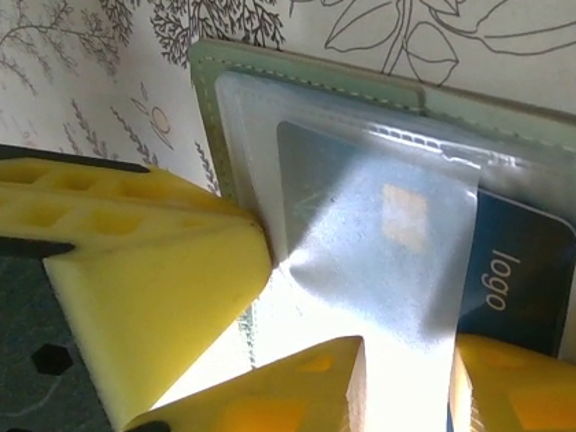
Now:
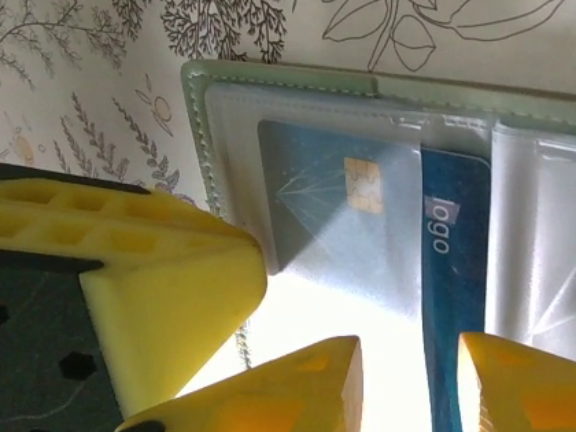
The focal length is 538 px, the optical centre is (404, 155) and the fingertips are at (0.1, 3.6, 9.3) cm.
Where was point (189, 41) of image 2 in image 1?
[182, 48]
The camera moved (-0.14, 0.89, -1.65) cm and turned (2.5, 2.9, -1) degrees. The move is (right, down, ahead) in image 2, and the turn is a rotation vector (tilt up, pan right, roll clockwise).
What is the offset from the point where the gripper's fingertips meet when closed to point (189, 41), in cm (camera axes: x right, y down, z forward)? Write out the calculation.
In image 1: (182, 48)
Lens distortion: small
Corrected for the turn = (182, 48) rotated by (-2.5, -2.9, 1) degrees = (153, 66)
Parallax in x = 153 - 189 = -36 px
Pixels from centre = 153 - 404 = -251 px
Depth = (focal length * move right - pixels from centre * move ahead) / parallax = (538 * (-0.14) - (-251) * (-1.65)) / (-36) = (-75.32 - 414.15) / (-36) = -489.47 / (-36) = 13.6 cm
Right of the camera = (x - centre x) * depth / focal length = (189 - 404) * 13.6 / 538 = -5.4 cm
Down from the camera = (y - centre y) * depth / focal length = (41 - 155) * 13.6 / 538 = -2.9 cm
From the fingertips = (right, down, depth) - fingertips = (-5.4, -2.9, 13.6) - (0.1, 3.6, 9.3) = (-5.5, -6.5, 4.3) cm
Is that point where the fingertips would close? no
